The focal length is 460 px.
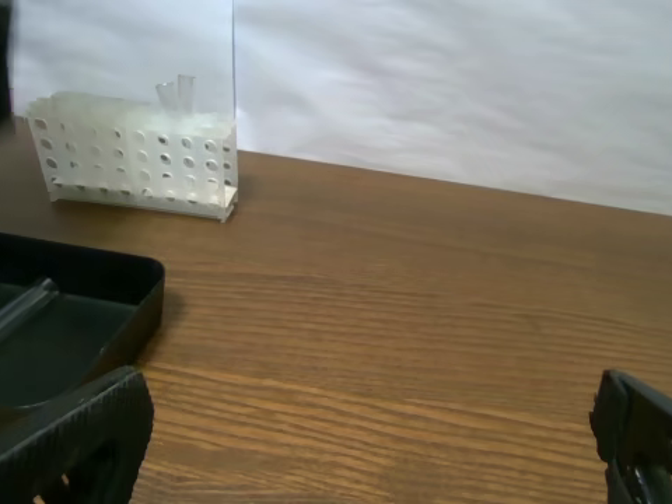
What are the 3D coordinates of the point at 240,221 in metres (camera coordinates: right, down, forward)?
(-0.097, -0.031, 0.480)

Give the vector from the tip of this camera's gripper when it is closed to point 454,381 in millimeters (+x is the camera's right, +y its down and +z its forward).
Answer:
(78, 62, 224)

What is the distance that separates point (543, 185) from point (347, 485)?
0.498 meters

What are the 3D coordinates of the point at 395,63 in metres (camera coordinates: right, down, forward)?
(0.073, -0.227, 0.550)

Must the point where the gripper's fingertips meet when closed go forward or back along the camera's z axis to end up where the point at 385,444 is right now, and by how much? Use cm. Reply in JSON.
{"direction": "forward", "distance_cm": 17.8}

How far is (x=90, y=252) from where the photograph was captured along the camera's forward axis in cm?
34.4

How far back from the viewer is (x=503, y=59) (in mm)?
526

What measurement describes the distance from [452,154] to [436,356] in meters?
0.341

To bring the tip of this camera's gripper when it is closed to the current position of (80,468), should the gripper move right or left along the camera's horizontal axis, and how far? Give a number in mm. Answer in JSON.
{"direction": "left", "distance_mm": 52}

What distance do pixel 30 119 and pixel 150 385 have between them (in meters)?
0.310

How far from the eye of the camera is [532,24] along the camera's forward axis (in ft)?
1.641

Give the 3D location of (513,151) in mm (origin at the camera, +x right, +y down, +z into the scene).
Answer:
(233, -131, 585)

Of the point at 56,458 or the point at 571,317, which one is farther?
the point at 571,317

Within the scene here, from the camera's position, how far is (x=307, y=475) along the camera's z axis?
256 mm

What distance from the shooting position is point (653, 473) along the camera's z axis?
75 millimetres

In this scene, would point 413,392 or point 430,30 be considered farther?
point 430,30

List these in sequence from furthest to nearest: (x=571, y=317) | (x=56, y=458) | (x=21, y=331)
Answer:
(x=571, y=317)
(x=21, y=331)
(x=56, y=458)

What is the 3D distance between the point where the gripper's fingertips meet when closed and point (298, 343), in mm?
247

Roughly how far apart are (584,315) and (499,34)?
1.080 feet

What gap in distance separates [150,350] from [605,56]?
0.558 meters

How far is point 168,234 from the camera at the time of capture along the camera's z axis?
1.471ft

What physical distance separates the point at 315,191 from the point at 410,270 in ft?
0.584

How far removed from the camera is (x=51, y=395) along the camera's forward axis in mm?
288

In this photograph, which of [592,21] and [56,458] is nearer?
[56,458]

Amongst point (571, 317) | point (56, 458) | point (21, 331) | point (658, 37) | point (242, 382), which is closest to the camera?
point (56, 458)

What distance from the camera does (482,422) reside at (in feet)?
0.970

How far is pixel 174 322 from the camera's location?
0.349 meters
